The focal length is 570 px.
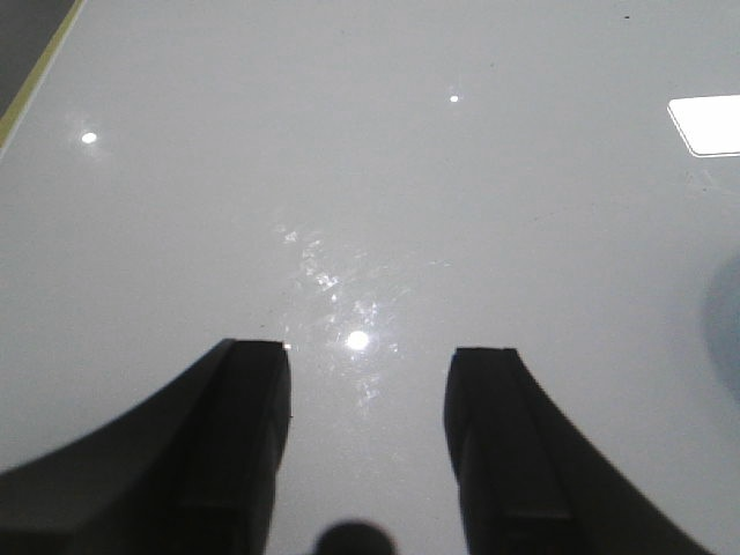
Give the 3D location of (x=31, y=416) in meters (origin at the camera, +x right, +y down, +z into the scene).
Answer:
(-0.216, 0.105, 0.364)

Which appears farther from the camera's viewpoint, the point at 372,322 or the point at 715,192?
the point at 715,192

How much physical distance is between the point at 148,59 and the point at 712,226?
0.565 meters

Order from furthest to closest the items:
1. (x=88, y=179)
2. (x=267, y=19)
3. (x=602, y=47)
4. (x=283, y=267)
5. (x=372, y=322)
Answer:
(x=267, y=19) → (x=602, y=47) → (x=88, y=179) → (x=283, y=267) → (x=372, y=322)

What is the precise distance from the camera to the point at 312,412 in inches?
13.86

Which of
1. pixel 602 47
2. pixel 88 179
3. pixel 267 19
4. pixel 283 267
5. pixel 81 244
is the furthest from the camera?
pixel 267 19

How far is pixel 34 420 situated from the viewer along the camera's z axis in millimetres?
362

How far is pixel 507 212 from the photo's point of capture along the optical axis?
44.4cm

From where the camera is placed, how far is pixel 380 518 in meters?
0.311

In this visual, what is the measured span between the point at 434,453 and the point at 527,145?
0.282 m

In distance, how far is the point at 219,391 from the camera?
0.099 metres

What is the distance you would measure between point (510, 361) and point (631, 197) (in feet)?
1.260

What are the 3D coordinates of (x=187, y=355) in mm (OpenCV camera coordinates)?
(-124, 70, 384)

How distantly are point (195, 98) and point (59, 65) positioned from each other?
18.4cm

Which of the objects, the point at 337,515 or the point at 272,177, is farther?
the point at 272,177

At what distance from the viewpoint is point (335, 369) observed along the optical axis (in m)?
0.369

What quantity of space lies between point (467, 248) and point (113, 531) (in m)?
0.377

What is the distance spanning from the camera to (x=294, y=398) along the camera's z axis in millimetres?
358

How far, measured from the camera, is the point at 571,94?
530 millimetres

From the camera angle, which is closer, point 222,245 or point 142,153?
point 222,245

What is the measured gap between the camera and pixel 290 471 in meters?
0.330

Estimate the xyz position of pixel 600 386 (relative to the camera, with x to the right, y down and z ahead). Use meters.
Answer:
(0.140, 0.082, 0.349)

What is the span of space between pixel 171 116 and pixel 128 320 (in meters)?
0.235
